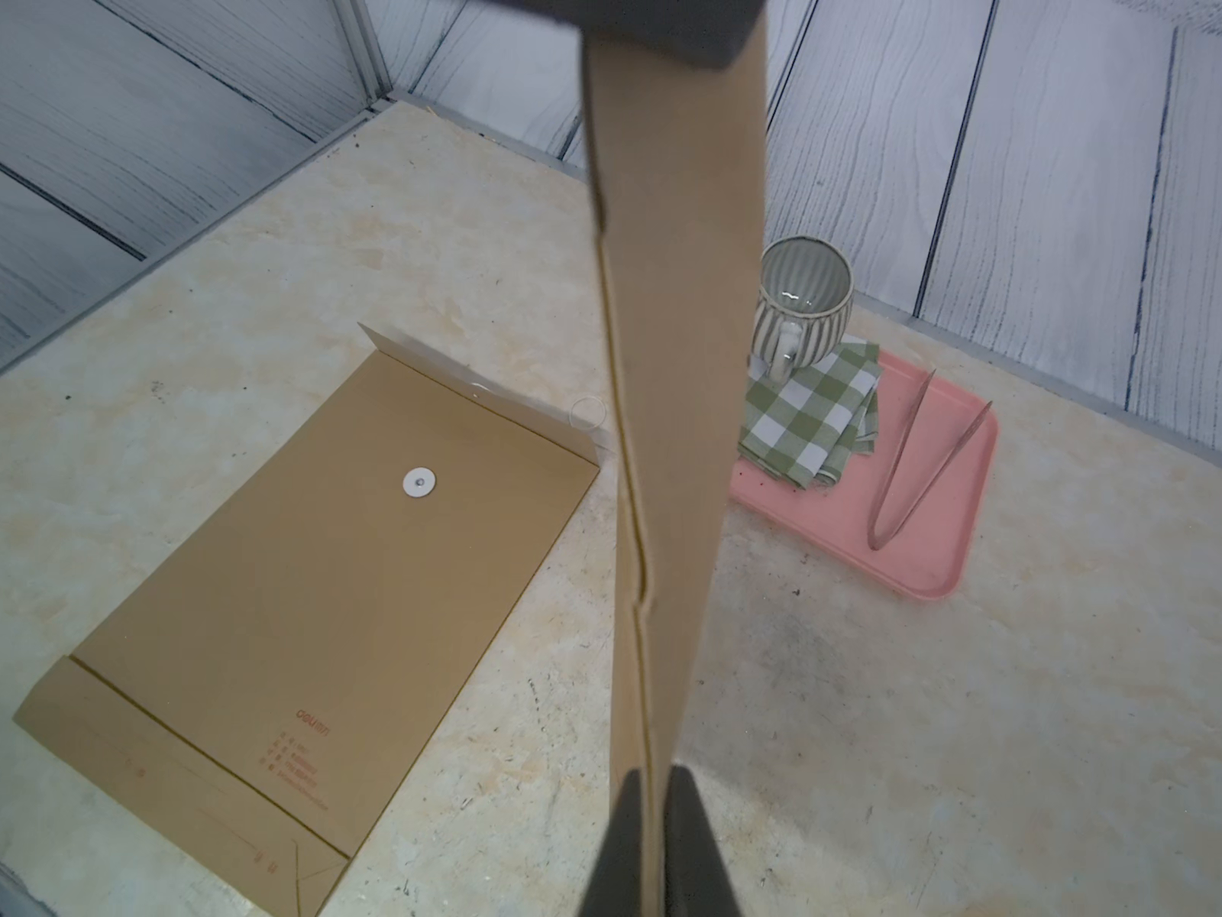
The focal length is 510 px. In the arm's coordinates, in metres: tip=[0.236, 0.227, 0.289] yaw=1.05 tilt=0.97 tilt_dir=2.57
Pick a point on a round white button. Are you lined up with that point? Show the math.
Round white button: pixel (419, 483)
Where the gripper would land if lowered straight down: (664, 779)
Offset right in the picture ~ -0.178 m
Offset up in the picture ~ 0.200 m
Picture right, in the arm's axes = (cos(yaw), sin(yaw)) = (cos(1.05), sin(1.05)) = (0.498, 0.867)
Picture up, in the arm's axes = (-sin(yaw), cos(yaw)) = (-0.867, 0.498)
Move = offset right * picture right + offset up * picture up = -0.178 * (0.498, 0.867) + 0.200 * (-0.867, 0.498) = (-0.262, -0.055) m
Target = tip + move = (0.236, 0.227) + (-0.262, -0.055) = (-0.026, 0.172) m
Distance to move = sqrt((-0.262)**2 + (-0.055)**2) = 0.268 m
Lined up (within 0.02 m)? 0.268 >= 0.02, so no
